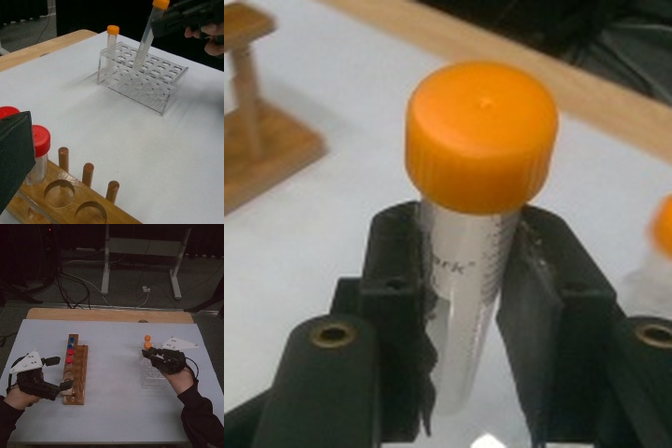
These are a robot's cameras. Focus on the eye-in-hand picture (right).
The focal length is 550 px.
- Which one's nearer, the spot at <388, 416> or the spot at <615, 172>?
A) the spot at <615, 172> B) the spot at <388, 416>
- B
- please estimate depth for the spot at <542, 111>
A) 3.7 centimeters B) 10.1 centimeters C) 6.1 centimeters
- C
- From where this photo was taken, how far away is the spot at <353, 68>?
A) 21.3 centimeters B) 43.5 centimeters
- B
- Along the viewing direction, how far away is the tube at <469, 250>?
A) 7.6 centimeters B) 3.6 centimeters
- A
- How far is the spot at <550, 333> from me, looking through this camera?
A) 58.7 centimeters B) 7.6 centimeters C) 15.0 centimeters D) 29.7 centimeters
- B
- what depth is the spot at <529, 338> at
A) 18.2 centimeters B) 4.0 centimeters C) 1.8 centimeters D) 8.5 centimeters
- D
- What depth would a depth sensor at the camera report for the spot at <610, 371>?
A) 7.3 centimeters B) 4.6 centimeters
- A
